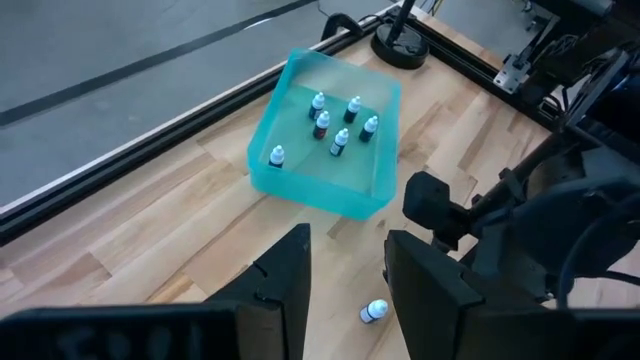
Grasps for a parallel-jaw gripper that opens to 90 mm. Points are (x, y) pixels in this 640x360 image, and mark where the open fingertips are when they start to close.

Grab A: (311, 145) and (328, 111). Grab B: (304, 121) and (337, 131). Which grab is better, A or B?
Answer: B

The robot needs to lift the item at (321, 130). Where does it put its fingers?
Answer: [[307, 124], [333, 130]]

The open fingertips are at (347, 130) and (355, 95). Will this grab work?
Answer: Yes

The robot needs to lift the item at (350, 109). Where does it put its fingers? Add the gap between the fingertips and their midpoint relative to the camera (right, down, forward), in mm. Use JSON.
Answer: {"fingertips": [[339, 107], [362, 117]], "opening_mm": 37, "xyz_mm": [43, -106, 487]}

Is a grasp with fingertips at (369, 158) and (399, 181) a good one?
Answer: Yes

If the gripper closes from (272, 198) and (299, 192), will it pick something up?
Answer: No

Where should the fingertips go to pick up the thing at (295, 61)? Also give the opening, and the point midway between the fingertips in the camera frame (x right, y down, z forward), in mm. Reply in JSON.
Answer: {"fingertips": [[256, 107], [287, 116]], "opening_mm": 43, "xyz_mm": [-70, -98, 444]}

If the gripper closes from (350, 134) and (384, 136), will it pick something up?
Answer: No

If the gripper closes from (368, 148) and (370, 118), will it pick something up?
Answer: Yes

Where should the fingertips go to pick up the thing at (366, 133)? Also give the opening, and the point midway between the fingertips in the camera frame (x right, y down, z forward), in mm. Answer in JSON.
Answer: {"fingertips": [[355, 126], [378, 138]], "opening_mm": 38, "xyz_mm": [64, -73, 472]}

